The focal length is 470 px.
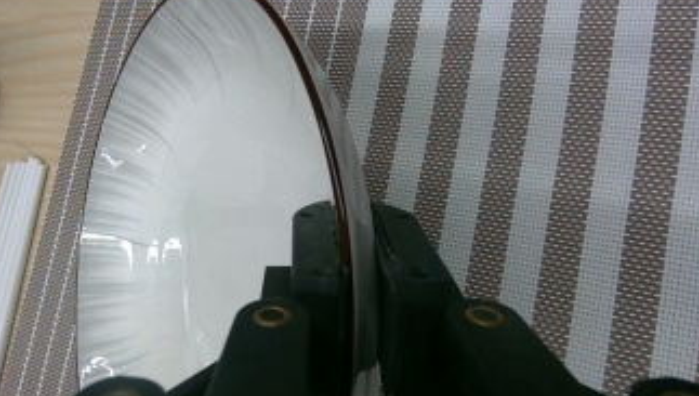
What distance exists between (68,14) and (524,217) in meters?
0.256

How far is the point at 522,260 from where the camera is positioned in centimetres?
16.3

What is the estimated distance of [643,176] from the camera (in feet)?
0.518

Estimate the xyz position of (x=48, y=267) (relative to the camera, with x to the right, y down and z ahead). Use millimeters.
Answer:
(-151, 35, 221)

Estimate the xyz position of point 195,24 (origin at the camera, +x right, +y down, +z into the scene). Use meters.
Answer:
(-0.048, -0.054, 0.143)

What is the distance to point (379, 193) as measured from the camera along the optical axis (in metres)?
0.181

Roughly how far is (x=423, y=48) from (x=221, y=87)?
0.261 feet

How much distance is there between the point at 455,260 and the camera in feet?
0.553

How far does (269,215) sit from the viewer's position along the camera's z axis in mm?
161

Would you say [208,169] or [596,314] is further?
[208,169]

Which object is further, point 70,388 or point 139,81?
point 70,388

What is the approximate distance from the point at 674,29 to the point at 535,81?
1.71 inches

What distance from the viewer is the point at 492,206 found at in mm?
169

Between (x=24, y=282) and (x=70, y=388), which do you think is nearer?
(x=70, y=388)

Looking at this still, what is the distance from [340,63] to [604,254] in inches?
4.68

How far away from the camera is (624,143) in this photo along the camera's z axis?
161mm

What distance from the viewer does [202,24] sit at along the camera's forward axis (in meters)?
0.141

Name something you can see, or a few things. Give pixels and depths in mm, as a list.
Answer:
- plate [208,200]: 180 mm
